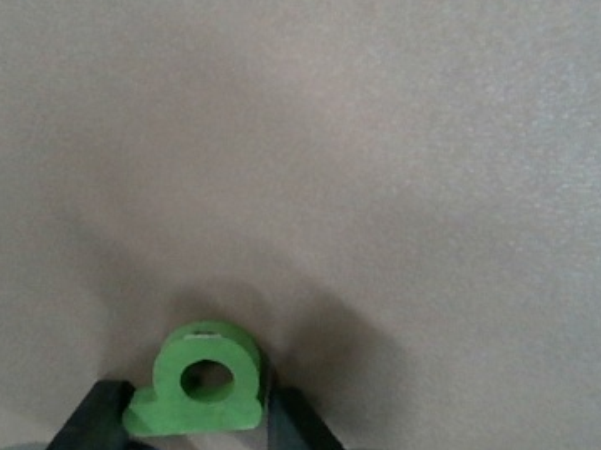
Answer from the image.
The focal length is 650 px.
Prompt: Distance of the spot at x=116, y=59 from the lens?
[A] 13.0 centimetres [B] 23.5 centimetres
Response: [A] 13.0 centimetres

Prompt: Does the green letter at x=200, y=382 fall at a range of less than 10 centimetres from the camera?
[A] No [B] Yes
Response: [A] No

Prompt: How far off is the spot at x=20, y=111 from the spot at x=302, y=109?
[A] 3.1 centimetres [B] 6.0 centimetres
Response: [B] 6.0 centimetres

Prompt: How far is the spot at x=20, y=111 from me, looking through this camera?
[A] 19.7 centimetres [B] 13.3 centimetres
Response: [B] 13.3 centimetres

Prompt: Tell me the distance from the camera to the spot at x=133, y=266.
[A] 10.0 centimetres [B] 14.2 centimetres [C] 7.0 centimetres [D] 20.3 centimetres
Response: [B] 14.2 centimetres

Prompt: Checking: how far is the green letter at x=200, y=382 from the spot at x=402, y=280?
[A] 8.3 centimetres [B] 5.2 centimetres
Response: [B] 5.2 centimetres

